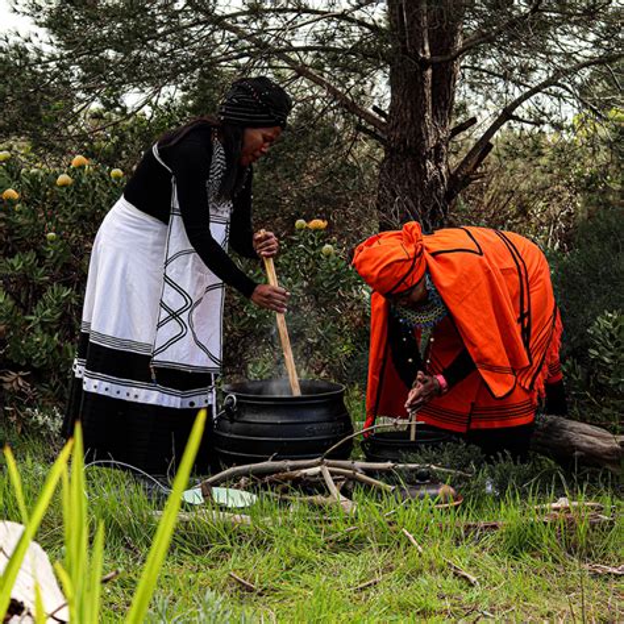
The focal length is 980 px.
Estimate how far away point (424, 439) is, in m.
4.23
